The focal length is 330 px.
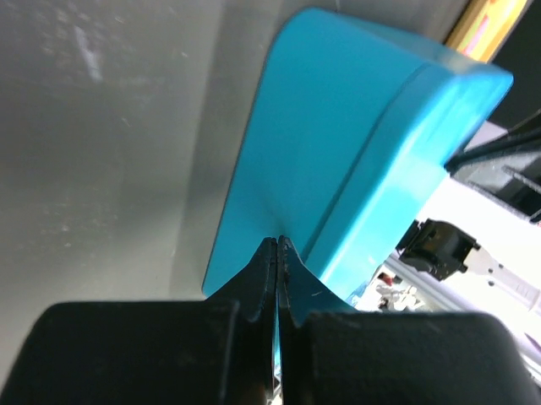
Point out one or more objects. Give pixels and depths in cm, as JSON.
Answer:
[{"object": "box", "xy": [355, 143], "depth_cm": 11.3}]

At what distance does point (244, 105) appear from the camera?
0.135 metres

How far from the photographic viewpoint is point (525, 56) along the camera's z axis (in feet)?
1.908

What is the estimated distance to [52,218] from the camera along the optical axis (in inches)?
3.83

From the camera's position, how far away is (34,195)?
8.9 cm

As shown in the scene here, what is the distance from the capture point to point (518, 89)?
1.964ft

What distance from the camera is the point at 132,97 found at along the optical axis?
0.309 feet

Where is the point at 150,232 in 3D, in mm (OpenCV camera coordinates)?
(-51, 12, 136)

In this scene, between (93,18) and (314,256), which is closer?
(93,18)

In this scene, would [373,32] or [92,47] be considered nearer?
[92,47]

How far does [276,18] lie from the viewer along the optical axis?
120 millimetres

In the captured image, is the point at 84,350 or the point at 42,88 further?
the point at 42,88

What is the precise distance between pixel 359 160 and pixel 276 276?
0.049m

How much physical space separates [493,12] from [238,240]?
36.7 centimetres

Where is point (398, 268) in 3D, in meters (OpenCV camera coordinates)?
(0.339, 0.180, 0.901)

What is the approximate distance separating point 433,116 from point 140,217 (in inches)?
4.33

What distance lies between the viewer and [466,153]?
0.234 metres

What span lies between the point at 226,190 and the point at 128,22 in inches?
3.59
